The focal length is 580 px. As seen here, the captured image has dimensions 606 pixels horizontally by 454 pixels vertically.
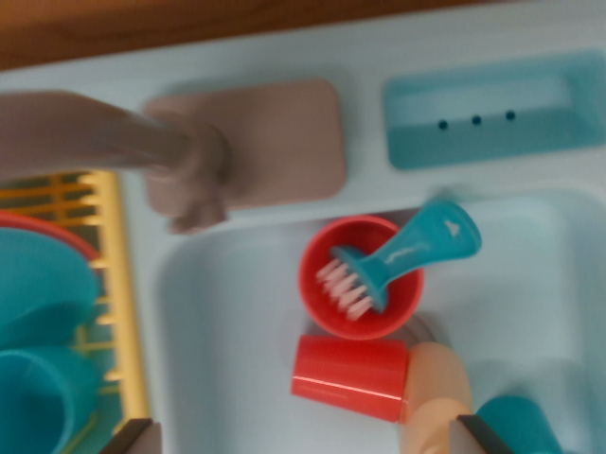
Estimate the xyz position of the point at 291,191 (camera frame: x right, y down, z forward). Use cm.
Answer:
(-0.7, -1.7, 23.3)

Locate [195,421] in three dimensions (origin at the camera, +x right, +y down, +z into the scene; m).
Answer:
(-0.054, 0.092, 0.284)

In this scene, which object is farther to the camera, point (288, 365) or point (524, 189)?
point (288, 365)

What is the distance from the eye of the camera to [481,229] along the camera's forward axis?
0.982 ft

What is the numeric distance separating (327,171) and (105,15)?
208 mm

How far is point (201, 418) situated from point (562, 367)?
187 millimetres

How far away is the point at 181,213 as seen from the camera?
7.80 inches

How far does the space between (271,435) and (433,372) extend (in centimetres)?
10.6

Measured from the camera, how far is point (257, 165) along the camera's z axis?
0.231 meters

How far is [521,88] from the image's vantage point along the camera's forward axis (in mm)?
275

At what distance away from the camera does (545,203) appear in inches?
11.22

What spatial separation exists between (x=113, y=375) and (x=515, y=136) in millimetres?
215

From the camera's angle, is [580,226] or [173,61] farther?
[580,226]

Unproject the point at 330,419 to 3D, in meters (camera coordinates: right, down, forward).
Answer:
(0.013, 0.101, 0.317)

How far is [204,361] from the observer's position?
0.991ft

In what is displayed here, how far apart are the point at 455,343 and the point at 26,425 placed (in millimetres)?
229

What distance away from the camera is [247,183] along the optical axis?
233 millimetres

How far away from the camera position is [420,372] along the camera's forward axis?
0.269 metres

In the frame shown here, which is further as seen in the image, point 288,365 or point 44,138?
point 288,365

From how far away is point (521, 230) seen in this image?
0.298 m

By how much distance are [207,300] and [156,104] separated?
11.5cm

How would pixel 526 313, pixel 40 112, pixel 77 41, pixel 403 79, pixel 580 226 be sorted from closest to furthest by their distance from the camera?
1. pixel 40 112
2. pixel 403 79
3. pixel 580 226
4. pixel 526 313
5. pixel 77 41

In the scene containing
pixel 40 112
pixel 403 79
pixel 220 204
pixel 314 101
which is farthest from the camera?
pixel 403 79
